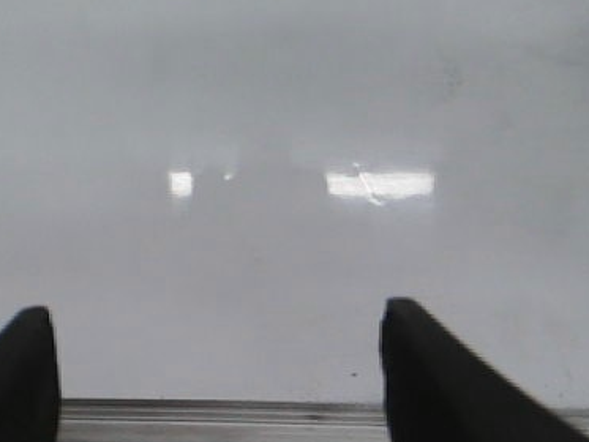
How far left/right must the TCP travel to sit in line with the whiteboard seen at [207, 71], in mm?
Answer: left by 4mm
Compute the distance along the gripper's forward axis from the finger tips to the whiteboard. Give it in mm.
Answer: 199mm
